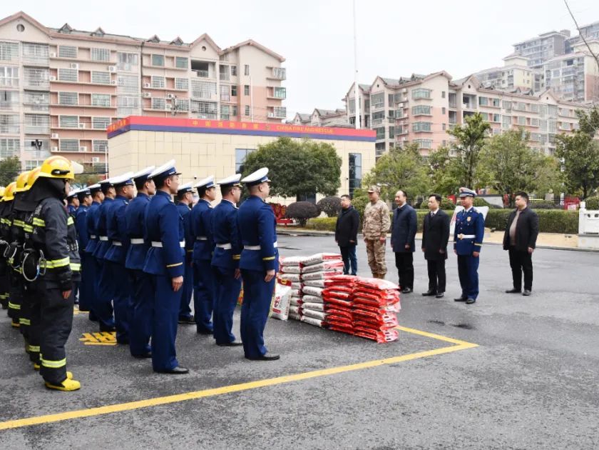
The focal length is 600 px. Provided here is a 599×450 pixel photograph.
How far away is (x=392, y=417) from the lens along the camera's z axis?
15.8 ft

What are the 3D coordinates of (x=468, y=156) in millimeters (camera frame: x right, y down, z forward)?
(9563, -3895, 34650)

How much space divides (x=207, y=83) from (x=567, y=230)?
196 ft

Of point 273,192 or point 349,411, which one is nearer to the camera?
point 349,411

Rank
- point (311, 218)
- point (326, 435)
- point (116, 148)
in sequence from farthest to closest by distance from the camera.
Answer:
point (116, 148)
point (311, 218)
point (326, 435)

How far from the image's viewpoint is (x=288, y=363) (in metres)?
6.40

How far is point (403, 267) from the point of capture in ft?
38.4

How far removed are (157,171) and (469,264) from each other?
6.35m

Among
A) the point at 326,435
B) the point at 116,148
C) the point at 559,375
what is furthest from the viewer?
the point at 116,148

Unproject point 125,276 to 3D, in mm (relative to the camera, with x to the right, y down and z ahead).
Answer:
(-2124, 624, 7290)

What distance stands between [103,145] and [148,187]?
71080 millimetres

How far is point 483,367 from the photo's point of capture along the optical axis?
633 cm

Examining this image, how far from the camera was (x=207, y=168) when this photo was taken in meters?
55.0

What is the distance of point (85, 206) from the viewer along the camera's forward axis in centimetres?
998

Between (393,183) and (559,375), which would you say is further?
(393,183)

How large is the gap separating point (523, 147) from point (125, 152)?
31903 millimetres

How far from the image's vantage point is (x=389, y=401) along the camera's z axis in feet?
17.1

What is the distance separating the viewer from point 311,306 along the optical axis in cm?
838

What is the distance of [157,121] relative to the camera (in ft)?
170

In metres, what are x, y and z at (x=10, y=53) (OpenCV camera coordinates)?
(-33.46, -19.77, 68.36)

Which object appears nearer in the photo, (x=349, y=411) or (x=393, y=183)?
(x=349, y=411)

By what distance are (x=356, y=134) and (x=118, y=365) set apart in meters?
59.6

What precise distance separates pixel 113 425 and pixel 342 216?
347 inches
